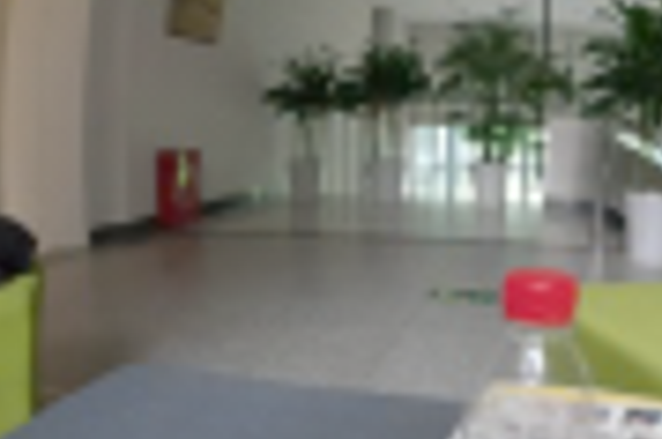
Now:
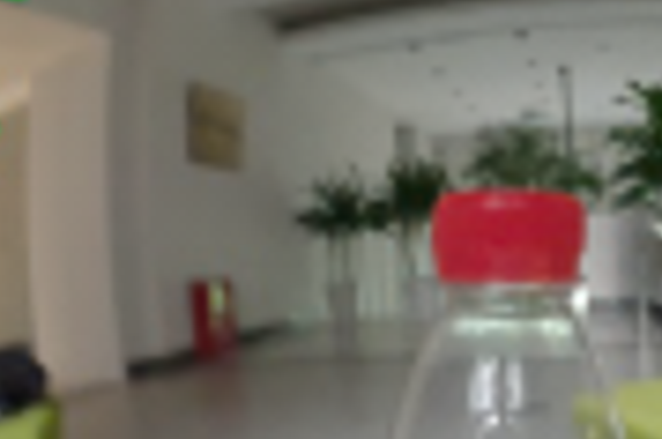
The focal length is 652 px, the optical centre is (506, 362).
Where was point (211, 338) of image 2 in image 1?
[173, 208]
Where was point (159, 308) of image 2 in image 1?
[126, 178]
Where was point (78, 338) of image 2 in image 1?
[45, 206]
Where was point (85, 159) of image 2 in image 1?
[66, 30]
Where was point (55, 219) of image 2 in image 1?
[31, 88]
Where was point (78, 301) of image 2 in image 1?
[46, 169]
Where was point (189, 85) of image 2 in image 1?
out of view
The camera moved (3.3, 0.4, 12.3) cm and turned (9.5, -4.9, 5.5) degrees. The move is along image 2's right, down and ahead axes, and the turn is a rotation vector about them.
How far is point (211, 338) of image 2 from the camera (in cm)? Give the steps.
In image 1: (173, 208)
Lens distortion: too large to triangulate
Estimated depth ≈ 466.5 cm
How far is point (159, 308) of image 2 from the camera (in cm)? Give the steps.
In image 1: (126, 178)
Lens distortion: too large to triangulate
Estimated depth ≈ 425.5 cm
